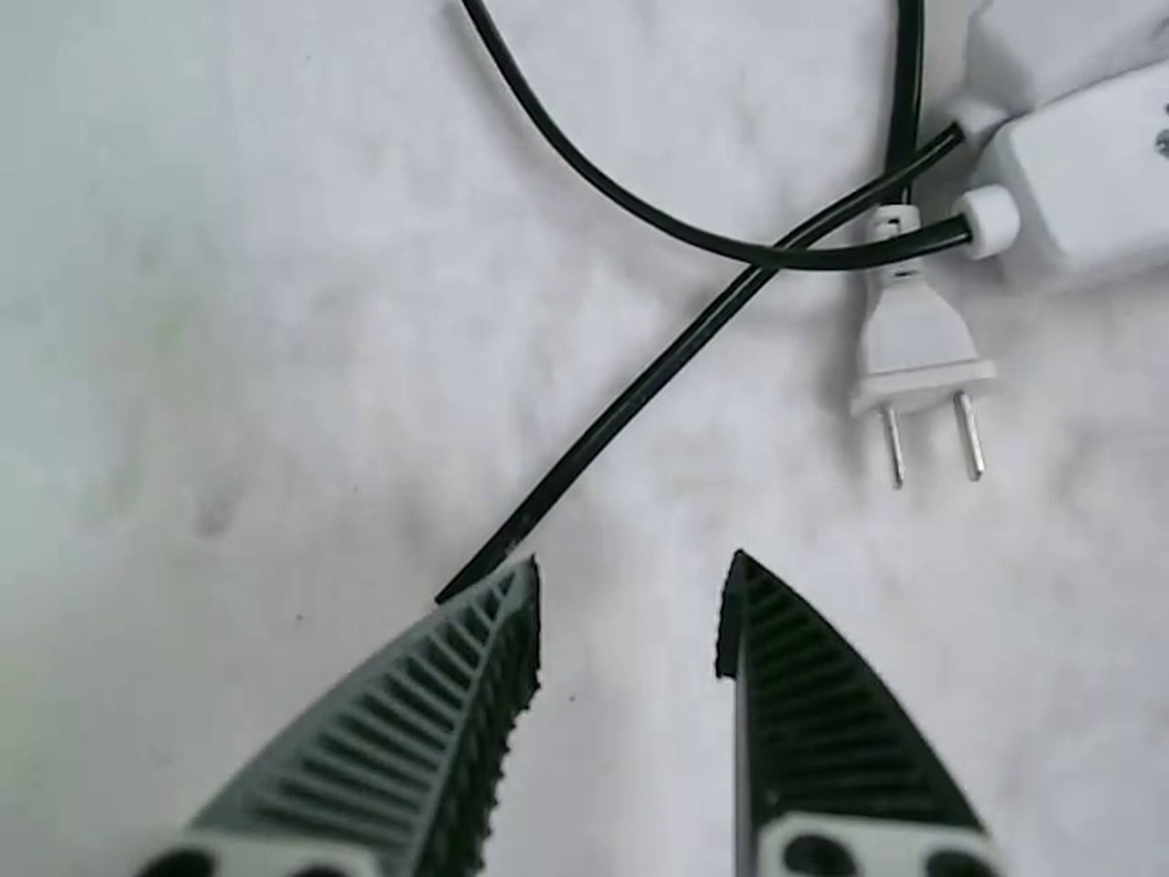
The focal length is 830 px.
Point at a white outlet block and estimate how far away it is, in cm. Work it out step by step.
Location: (1096, 165)
Edges: (1059, 99), (1117, 274)
Span in pixels = sqrt((1117 - 1059)^2 + (274 - 99)^2) = 184 px
Real span: about 2.6 cm
Distance from the camera = focal length * real span / span in pixels = 830 * 2.6 / 184 = 11.7 cm
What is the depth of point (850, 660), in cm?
9.3
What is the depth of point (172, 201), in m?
0.157
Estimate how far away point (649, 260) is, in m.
0.145
